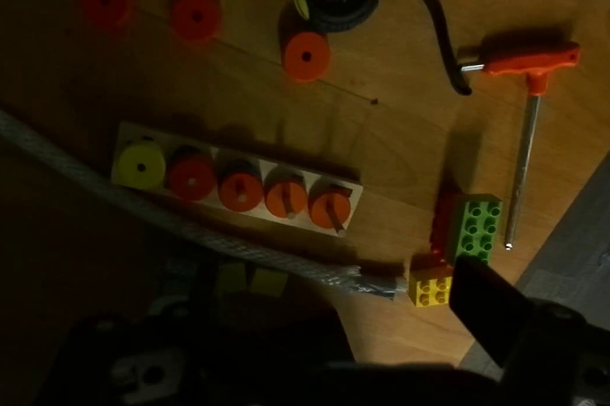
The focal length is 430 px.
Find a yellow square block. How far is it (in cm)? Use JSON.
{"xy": [429, 285], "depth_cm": 41.9}
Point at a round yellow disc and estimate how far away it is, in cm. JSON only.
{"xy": [140, 160], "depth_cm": 33.8}
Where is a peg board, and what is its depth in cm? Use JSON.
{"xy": [273, 168], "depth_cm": 36.9}
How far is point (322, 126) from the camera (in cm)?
36.9
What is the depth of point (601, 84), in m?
0.369
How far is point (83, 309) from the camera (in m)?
0.428
